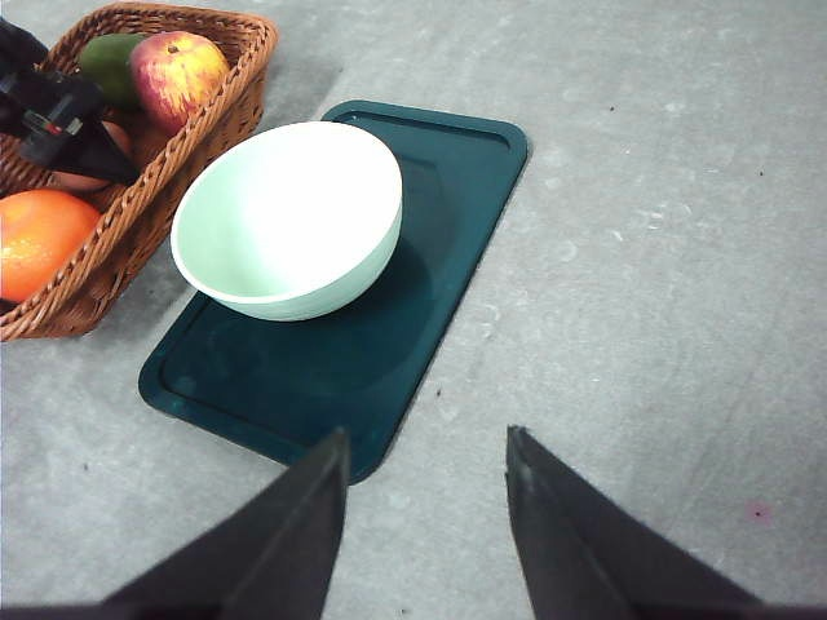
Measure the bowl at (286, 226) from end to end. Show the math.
Real size ≈ 12.5 cm
Endpoints: (173, 220), (399, 220)
Size in pixels = 399 - 173 = 226 px
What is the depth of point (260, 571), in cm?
7.4
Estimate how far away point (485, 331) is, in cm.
33.3
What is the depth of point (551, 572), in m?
0.09
